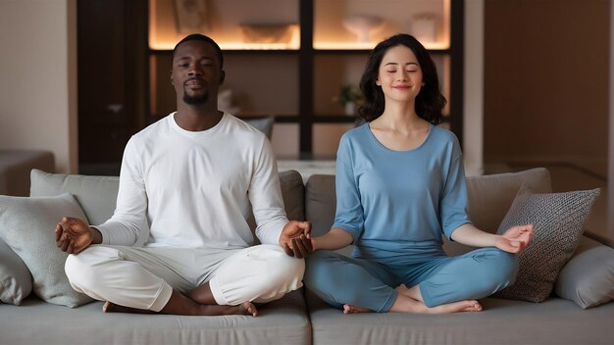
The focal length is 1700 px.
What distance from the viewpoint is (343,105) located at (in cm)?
1397

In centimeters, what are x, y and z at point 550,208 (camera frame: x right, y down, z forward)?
(79, 12, 554)

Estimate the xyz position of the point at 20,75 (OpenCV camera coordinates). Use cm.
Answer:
(-179, -60, 1060)

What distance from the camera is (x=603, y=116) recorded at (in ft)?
60.9

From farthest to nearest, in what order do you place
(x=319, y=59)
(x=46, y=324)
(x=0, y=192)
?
(x=319, y=59) → (x=0, y=192) → (x=46, y=324)

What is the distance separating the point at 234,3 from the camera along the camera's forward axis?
45.8 feet

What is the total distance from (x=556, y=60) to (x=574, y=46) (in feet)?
0.79

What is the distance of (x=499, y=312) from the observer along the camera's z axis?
16.7 feet

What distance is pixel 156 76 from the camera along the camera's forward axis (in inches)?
545

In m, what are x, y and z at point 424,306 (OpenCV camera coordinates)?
(0.35, 0.40, 5.12)

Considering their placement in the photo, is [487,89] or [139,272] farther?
[487,89]

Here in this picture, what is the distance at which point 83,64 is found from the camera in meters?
14.8

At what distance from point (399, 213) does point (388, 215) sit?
0.12ft

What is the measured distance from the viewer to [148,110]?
13.7 m

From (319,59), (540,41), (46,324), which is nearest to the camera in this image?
(46,324)

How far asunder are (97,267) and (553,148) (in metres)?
14.2

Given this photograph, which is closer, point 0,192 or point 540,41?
point 0,192

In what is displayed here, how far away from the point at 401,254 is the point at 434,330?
585 mm

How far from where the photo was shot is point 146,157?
543 centimetres

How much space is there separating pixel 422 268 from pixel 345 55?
8.55m

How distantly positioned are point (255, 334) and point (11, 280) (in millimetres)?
815

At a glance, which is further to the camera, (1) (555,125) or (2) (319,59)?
(1) (555,125)

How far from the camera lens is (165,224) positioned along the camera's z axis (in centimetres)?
540
